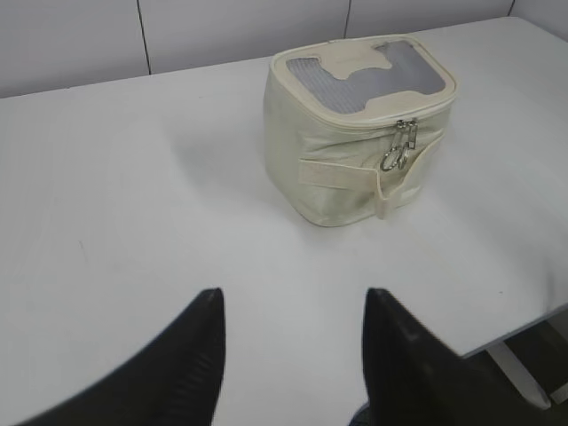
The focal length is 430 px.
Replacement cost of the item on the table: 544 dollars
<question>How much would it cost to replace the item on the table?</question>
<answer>It would cost 544 dollars to replace.</answer>
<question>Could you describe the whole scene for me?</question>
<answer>A cream bag with a grey mesh-panelled top and metal zipper pulls sits near the back of a mostly bare white table. Pale panels with dark seams run along the background, and two blurry dark gripper fingers reach in from the bottom edge. Past the table's edge at the lower right, there is a darker area.</answer>
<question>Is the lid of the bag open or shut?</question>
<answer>Shut</answer>
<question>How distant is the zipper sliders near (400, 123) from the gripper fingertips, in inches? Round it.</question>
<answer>10</answer>
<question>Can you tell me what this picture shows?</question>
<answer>It shows a cream-coloured zippered bag with grey mesh panels on its lid, sitting on a white surface in front of two dark gripper fingers.</answer>
